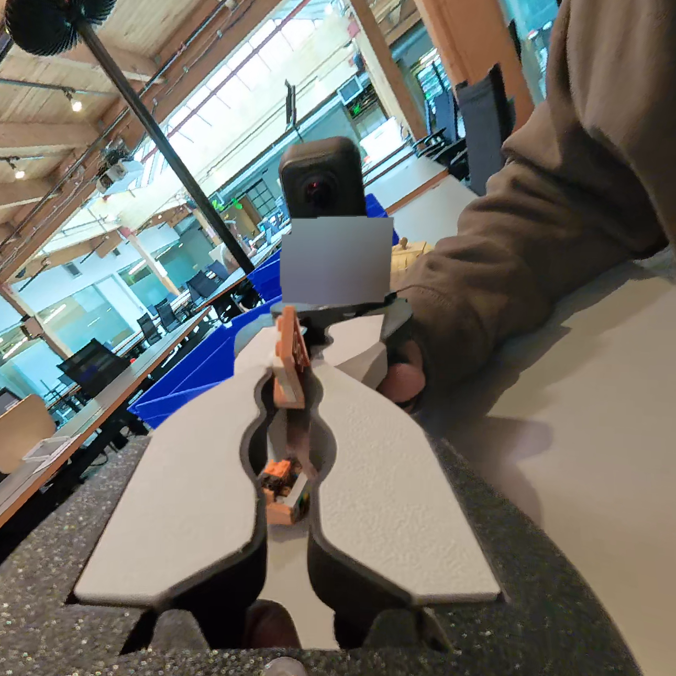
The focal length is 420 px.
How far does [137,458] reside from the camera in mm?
82

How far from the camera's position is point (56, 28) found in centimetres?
143.0

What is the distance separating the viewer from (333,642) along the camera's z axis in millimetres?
206

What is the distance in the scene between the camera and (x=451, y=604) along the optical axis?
0.060m

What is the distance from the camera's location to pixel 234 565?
6.2 cm

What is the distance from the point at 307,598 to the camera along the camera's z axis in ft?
0.789

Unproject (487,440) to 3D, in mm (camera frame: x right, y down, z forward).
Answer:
(97, 72, 286)

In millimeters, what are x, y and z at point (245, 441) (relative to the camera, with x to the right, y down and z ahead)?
(-21, 24, 90)

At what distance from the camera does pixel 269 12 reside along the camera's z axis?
210.00 inches

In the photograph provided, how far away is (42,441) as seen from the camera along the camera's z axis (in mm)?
1799

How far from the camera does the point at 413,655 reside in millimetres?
49

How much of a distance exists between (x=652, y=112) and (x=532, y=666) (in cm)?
28.8

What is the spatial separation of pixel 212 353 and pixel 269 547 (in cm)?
41.3

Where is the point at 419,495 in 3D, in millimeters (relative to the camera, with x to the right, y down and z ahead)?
(15, 31, 79)

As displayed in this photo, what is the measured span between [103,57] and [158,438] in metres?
1.797
